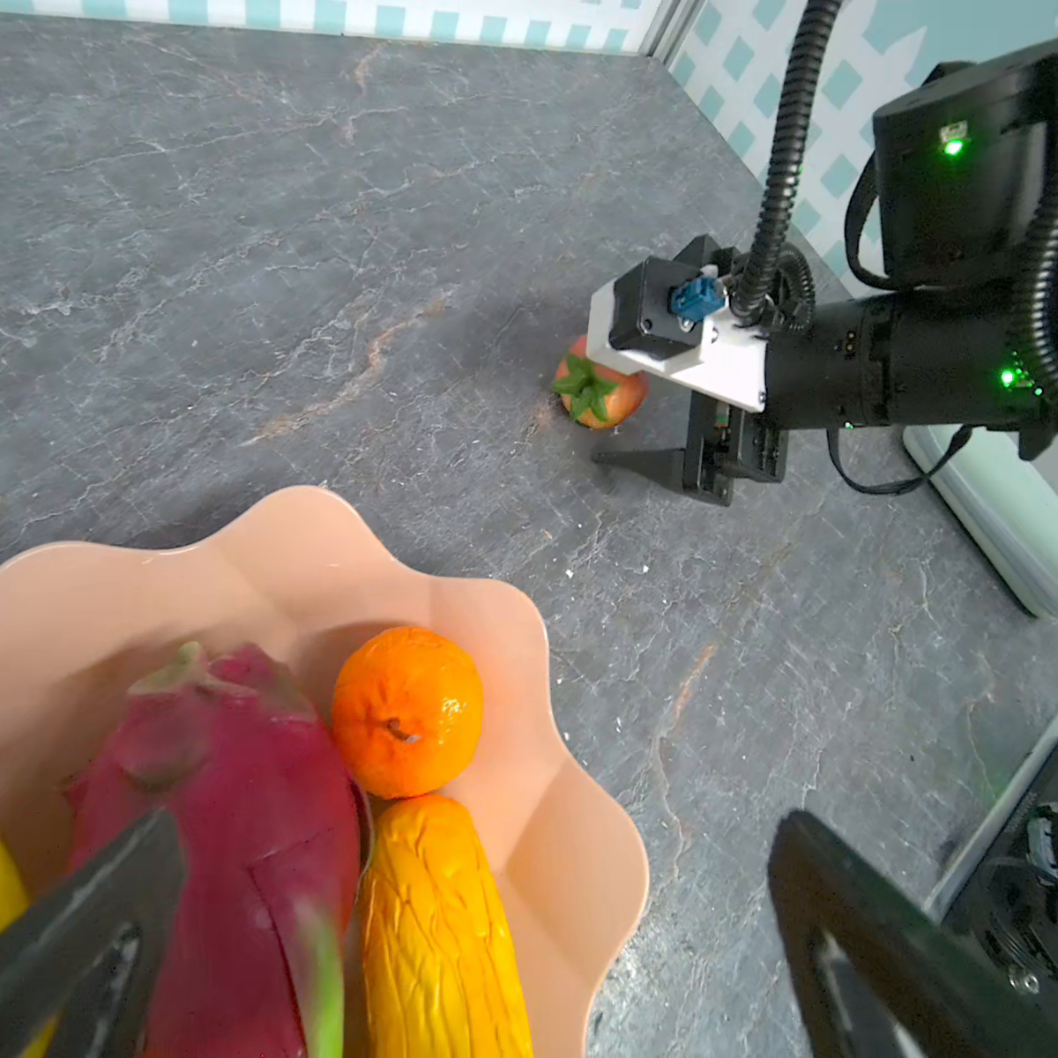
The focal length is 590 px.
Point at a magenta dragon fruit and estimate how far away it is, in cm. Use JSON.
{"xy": [220, 778], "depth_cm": 16.2}
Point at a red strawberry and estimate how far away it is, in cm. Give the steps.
Pixel: (599, 393)
Opposite edges: (560, 365), (631, 415)
Apparent span = √((631 - 560)² + (415 - 365)²) = 87 px
Actual span ≈ 5.2 cm
Distance from the camera = focal length · actual span / apparent span = 590 · 5.2 / 87 = 35.3 cm
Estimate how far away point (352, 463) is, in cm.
32.4
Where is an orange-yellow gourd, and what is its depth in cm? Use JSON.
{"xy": [441, 924], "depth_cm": 18.5}
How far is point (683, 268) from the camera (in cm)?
25.8
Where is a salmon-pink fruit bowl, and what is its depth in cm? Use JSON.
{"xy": [257, 512], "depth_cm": 22.9}
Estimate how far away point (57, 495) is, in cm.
26.8
